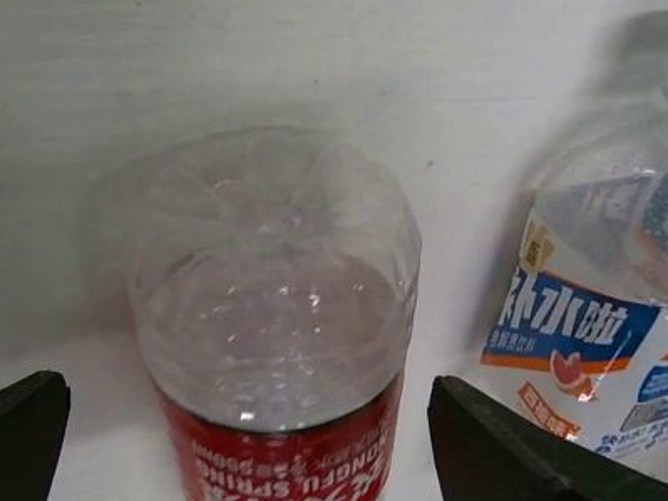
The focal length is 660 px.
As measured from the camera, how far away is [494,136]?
195mm

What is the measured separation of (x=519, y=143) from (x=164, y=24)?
0.366ft

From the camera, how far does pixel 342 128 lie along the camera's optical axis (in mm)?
170

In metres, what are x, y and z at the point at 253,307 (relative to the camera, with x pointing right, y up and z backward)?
(-0.017, -0.012, -0.135)

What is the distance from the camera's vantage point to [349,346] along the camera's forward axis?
137 millimetres

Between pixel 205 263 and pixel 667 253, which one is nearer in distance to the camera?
pixel 205 263

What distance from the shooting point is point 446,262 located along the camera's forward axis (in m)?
0.22

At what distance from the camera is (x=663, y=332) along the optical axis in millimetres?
181

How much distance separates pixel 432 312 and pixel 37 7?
157mm

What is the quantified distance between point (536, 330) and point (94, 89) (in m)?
0.15

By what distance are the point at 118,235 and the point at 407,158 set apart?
0.08 meters

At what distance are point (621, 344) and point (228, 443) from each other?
0.12 m

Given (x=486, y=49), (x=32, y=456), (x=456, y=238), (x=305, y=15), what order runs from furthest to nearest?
(x=456, y=238)
(x=486, y=49)
(x=305, y=15)
(x=32, y=456)

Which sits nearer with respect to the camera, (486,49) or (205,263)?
(205,263)

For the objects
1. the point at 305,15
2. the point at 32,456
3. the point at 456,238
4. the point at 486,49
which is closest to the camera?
the point at 32,456

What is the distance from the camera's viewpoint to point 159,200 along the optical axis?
0.16 m

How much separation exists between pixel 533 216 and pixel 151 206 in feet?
0.38

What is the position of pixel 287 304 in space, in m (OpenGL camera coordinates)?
(-0.010, -0.011, -0.136)

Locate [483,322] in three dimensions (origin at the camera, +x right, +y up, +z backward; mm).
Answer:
(55, -27, -250)

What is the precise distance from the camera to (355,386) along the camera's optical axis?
13.7cm

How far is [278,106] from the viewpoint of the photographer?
158 millimetres

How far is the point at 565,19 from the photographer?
0.18 m

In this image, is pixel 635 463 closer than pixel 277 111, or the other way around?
pixel 277 111
